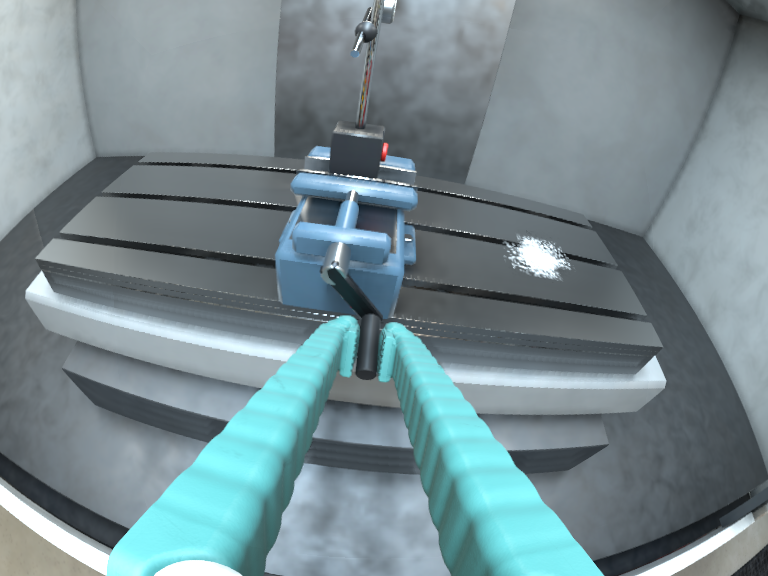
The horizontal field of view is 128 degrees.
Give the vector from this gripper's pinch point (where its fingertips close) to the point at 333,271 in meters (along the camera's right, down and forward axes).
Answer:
(-0.027, -0.066, -0.021)

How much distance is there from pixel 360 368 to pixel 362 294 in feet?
0.214

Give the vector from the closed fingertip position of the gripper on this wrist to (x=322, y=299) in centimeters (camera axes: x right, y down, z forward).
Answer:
(-4.9, -4.0, 5.3)

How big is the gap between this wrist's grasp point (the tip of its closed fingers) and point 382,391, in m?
0.183

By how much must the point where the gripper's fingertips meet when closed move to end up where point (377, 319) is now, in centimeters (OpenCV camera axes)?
(0.8, -2.4, 1.0)

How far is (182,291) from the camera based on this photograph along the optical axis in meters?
0.369

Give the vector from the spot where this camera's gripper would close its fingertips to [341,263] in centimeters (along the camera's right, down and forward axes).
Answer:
(-2.1, -7.2, -1.9)

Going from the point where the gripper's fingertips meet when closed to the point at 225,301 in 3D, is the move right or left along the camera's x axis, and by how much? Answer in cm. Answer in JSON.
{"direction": "left", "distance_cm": 17.3}

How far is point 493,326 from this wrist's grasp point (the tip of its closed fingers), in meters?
0.172

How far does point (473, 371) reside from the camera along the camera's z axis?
1.441 feet

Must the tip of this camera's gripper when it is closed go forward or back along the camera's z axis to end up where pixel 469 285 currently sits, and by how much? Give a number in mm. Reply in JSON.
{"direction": "forward", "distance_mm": 141}

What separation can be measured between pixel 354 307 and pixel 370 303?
0.048 ft

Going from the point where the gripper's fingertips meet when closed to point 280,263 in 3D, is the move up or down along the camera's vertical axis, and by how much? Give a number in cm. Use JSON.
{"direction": "up", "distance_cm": 7.6}

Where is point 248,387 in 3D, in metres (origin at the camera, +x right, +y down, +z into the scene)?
(-0.207, 0.152, 0.485)

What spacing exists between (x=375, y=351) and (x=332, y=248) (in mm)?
95

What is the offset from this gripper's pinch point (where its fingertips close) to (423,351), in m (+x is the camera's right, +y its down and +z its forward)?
(0.042, -0.007, -0.059)

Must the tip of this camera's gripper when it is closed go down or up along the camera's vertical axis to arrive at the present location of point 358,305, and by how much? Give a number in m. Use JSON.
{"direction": "up", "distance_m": 0.037}

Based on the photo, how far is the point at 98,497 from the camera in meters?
0.386

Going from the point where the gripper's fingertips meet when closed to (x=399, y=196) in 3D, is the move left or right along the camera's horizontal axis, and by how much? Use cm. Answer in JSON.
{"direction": "right", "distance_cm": 3.2}

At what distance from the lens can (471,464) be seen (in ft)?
0.307
